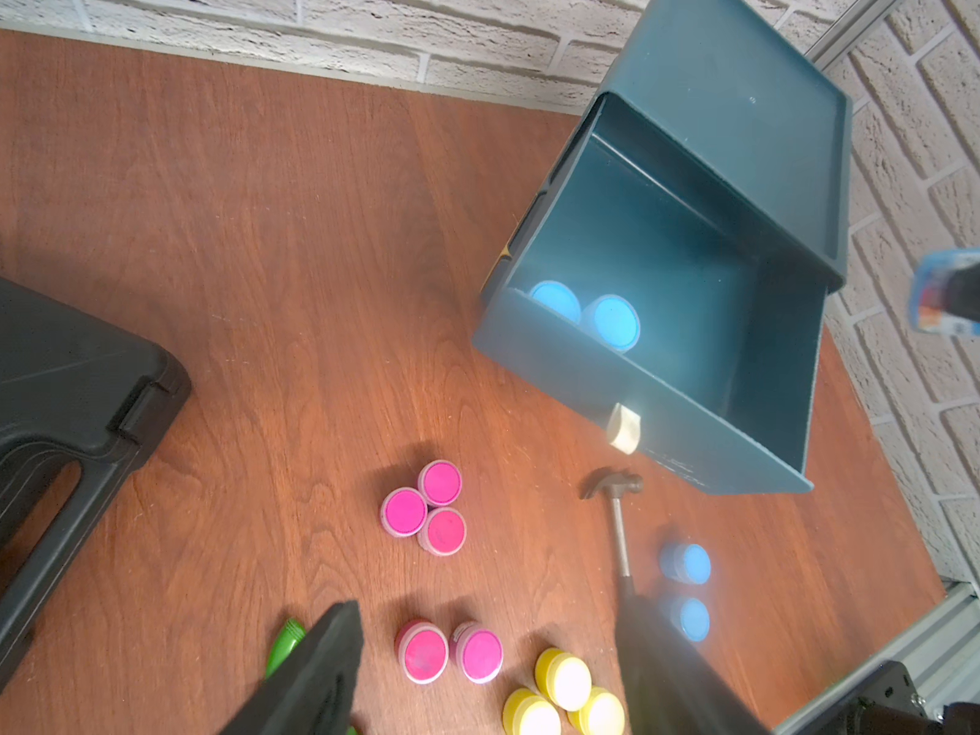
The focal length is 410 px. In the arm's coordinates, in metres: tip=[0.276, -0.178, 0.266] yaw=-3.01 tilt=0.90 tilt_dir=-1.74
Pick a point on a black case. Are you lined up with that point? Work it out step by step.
Black case: at (9, 414)
Spot straight below the gripper: (377, 569)
Error right in the picture ≈ -0.209 m
Error up in the picture ≈ 0.078 m
Picture right, in the arm's axes = (cos(yaw), sin(yaw)) = (cos(-3.01), sin(-3.01)) = (-0.991, -0.131)
Picture up, in the arm's axes = (-sin(yaw), cos(yaw)) = (0.131, -0.991)
Move = error right * picture right + error up * picture up = -0.209 * (-0.991, -0.131) + 0.078 * (0.131, -0.991) = (0.217, -0.050) m
New position = tip + move = (0.276, -0.178) + (0.217, -0.050) = (0.493, -0.228) m
Length of the move = sqrt(0.217^2 + (-0.050)^2) = 0.223 m
Lined up (within 0.02 m)? 0.223 >= 0.02, so no
